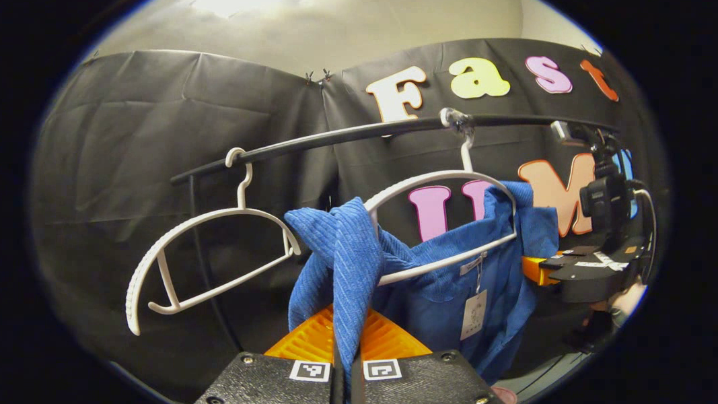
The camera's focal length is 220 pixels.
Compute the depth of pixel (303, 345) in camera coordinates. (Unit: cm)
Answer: Pixel (303, 345) sits about 7.7 cm away.
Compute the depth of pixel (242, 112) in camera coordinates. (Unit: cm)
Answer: Pixel (242, 112) sits about 65.9 cm away.
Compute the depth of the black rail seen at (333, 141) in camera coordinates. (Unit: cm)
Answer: The black rail seen at (333, 141) sits about 23.8 cm away.
